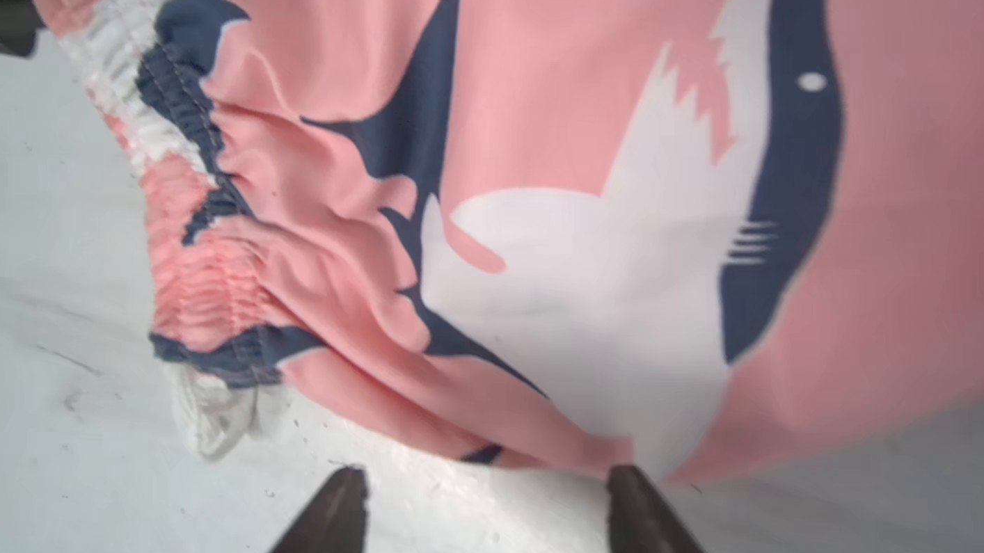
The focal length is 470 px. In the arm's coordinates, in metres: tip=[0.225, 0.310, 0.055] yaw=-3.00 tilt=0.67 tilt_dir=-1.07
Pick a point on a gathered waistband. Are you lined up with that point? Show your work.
Gathered waistband: pixel (184, 213)
Going straight down, the gripper lands at: (519, 459)
Offset right in the image: about -0.093 m
Offset up in the image: about 0.058 m
Image right, in the arm's axes = (cos(yaw), sin(yaw)) = (cos(-3.00), sin(-3.00)) = (-0.990, -0.141)
Image up, in the arm's axes = (-sin(yaw), cos(yaw)) = (0.141, -0.990)
Move = offset right * image right + offset up * image up = -0.093 * (-0.990, -0.141) + 0.058 * (0.141, -0.990) = (0.100, -0.044) m
New position = tip + move = (0.225, 0.310) + (0.100, -0.044) = (0.325, 0.266) m
Distance to move = sqrt(0.100^2 + (-0.044)^2) = 0.109 m
Lined up (within 0.02 m)? 0.109 >= 0.02, so no
